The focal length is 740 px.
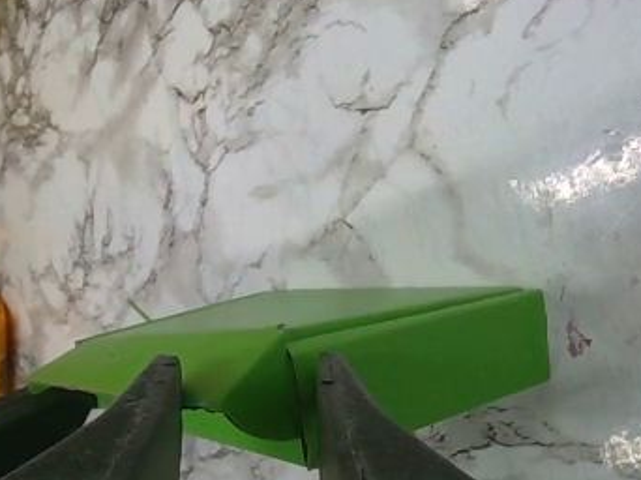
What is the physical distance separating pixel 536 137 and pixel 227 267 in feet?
0.534

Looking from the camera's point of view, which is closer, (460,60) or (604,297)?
(604,297)

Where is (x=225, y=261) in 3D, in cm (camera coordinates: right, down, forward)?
(-4.1, 0.9, 31.6)

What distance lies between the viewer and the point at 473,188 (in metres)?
0.207

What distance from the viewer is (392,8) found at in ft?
0.730

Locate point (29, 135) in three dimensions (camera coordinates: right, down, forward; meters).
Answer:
(-0.202, -0.072, 0.503)

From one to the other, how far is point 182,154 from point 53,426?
5.65 inches

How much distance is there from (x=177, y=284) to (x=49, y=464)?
0.270m

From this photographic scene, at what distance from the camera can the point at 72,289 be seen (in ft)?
1.564

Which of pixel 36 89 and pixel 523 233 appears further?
pixel 36 89

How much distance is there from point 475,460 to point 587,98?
0.355 feet

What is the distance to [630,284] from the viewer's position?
6.85 inches

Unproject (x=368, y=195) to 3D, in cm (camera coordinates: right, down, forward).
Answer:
(1.5, -1.4, 24.1)

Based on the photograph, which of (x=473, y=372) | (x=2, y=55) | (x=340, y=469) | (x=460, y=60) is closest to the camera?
(x=340, y=469)

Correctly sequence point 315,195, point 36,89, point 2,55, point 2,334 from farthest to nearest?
point 2,334, point 2,55, point 36,89, point 315,195

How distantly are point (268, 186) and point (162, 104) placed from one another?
91 mm

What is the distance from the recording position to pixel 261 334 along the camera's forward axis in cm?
16.1

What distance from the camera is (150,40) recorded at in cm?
34.4

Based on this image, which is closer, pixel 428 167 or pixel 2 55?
pixel 428 167

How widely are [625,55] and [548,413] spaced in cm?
9.2

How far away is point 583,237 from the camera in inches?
7.18

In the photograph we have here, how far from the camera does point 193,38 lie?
31.3cm

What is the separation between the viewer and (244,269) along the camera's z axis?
12.04 inches
